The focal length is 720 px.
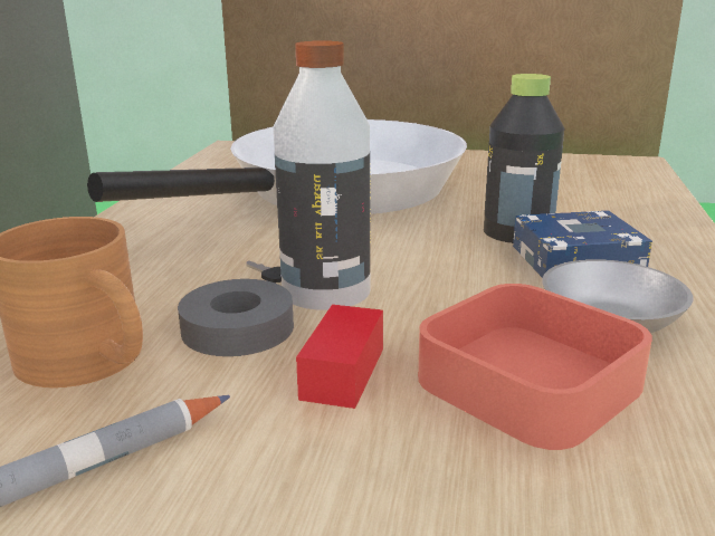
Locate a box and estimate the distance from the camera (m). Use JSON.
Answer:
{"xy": [578, 239], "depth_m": 0.526}

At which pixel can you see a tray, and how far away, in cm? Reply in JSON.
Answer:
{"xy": [539, 355], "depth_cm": 42.2}

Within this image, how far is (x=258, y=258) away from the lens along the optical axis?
57.1cm

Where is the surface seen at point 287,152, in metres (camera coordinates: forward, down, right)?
(0.451, -0.073, -0.044)

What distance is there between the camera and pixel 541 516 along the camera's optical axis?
0.304m

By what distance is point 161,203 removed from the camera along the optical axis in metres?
0.703

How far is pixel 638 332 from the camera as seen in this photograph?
391 mm

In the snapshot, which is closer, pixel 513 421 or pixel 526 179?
pixel 513 421

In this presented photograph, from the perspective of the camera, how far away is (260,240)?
608 mm

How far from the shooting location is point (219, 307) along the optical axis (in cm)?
46.8

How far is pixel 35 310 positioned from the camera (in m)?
0.381

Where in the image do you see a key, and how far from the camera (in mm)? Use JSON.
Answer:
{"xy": [266, 271], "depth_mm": 539}

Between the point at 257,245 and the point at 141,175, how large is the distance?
4.27 inches

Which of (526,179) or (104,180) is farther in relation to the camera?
(526,179)

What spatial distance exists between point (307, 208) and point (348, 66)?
1.822ft

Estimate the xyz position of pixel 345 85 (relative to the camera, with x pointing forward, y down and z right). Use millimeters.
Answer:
(453, -115, -7)

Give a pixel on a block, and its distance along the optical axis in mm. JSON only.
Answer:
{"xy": [340, 356], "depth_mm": 375}

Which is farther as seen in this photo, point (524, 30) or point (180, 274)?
point (524, 30)

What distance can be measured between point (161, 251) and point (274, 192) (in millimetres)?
135

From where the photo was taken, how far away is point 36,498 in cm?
31.7

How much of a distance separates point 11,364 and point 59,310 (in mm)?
59
